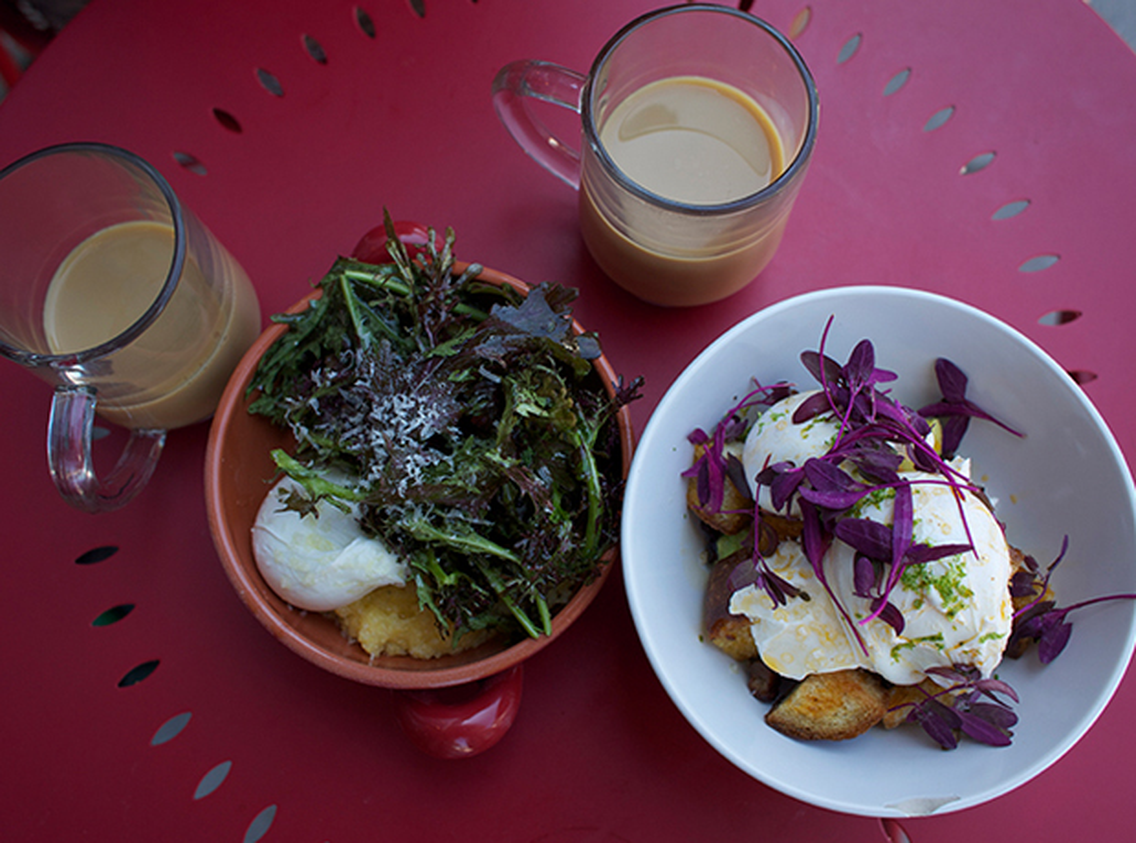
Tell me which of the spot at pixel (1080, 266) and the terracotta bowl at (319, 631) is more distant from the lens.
the spot at pixel (1080, 266)

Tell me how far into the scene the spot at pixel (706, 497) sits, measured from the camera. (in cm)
36.4 centimetres

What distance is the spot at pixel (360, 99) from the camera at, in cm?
46.5 centimetres

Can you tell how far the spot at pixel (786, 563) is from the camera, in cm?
35.1 centimetres

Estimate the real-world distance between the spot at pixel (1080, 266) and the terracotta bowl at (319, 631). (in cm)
36.8 centimetres

